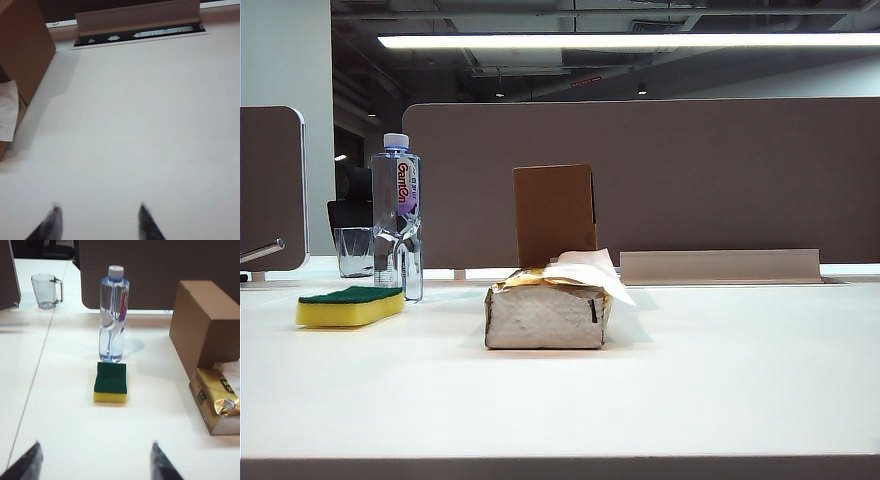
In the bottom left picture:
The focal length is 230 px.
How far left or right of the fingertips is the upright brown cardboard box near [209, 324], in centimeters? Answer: right by 18.5 cm
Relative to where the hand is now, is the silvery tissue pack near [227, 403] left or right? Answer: right
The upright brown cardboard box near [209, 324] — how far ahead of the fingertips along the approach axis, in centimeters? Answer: 36.3 cm
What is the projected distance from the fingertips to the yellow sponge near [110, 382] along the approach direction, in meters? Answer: 0.344 m
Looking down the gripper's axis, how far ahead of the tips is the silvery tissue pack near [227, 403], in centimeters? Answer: 26.2 cm
